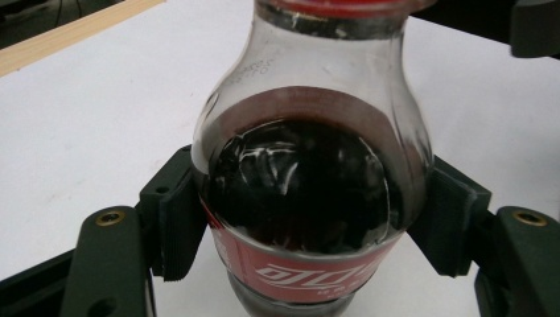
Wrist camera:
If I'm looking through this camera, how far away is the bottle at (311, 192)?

Looks like 6.5 cm.

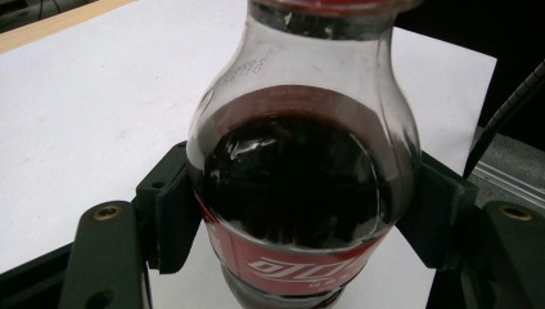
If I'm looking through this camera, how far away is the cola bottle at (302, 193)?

Looks like 6.8 cm.

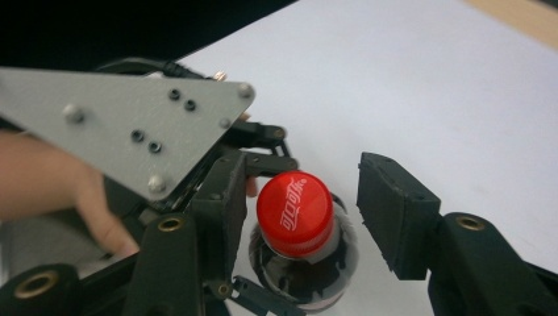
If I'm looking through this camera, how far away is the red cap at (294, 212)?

Looks like 11.4 cm.

